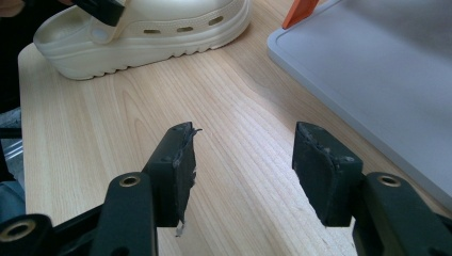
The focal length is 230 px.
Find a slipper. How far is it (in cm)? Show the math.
Pixel: (163, 29)
Edges: (37, 48), (249, 20)
Apparent size = sqrt((249 - 37)**2 + (48 - 20)**2) = 214 px
Actual size ~ 24.6 cm
Distance from the camera = focal length * actual size / apparent size = 230 * 24.6 / 214 = 26.4 cm
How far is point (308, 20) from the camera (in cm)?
26.4
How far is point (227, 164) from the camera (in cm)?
20.1
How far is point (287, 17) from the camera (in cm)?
25.3
